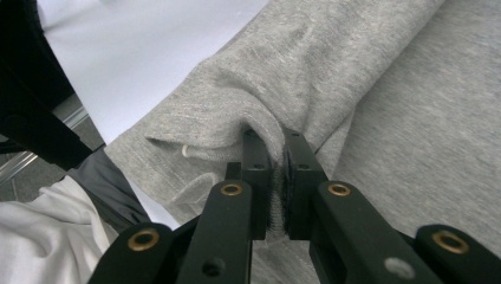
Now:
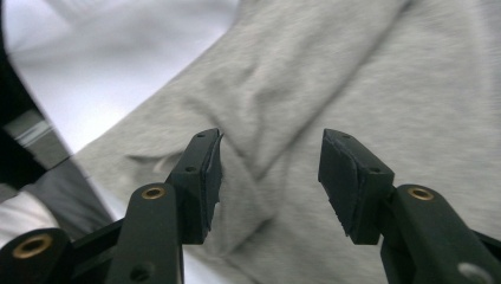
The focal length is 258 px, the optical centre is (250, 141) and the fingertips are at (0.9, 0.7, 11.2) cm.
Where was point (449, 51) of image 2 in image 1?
out of view
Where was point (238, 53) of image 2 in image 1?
[284, 16]
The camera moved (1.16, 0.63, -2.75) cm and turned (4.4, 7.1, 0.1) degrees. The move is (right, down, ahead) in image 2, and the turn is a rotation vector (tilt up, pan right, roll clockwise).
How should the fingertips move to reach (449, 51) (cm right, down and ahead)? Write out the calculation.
Same point in image 1: out of view, so can't triangulate
Depth by eye ≈ 19.0 cm
Right of the camera ≈ 14.9 cm
Down from the camera ≈ -6.7 cm
From the fingertips = (right, down, depth) − fingertips = (14.9, -6.7, 19.0) − (0.9, 0.7, 11.2) = (14.0, -7.4, 7.8) cm
Between the fingers? no
